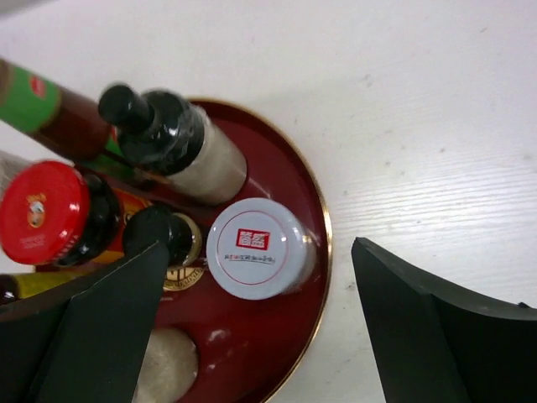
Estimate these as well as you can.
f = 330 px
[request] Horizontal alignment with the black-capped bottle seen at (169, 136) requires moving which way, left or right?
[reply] Hmm, left.
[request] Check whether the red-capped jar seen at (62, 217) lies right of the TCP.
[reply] nope
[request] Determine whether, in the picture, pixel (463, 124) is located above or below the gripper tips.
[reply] Pixel (463, 124) appears above the gripper tips in the picture.
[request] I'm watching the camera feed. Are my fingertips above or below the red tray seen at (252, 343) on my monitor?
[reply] The fingertips appear above the red tray seen at (252, 343) in the image.
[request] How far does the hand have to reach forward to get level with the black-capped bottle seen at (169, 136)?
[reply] Roughly 9.1 centimetres ahead of the tips.
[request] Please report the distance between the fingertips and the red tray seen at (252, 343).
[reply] 16.4 centimetres away.
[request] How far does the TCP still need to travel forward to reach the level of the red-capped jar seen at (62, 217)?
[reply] Roughly 3.8 centimetres.
